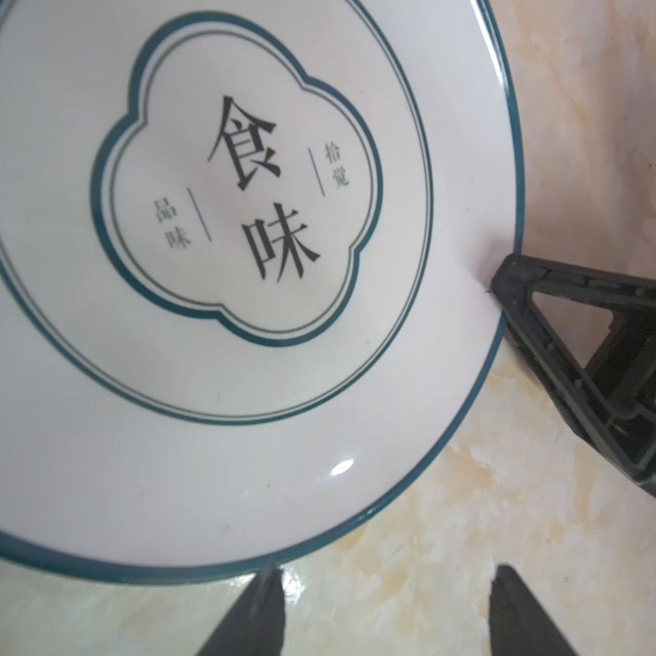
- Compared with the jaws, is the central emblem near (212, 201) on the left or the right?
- Left, judging by the image.
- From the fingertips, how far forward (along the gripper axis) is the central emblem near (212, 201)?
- The central emblem near (212, 201) is 67 millimetres ahead.
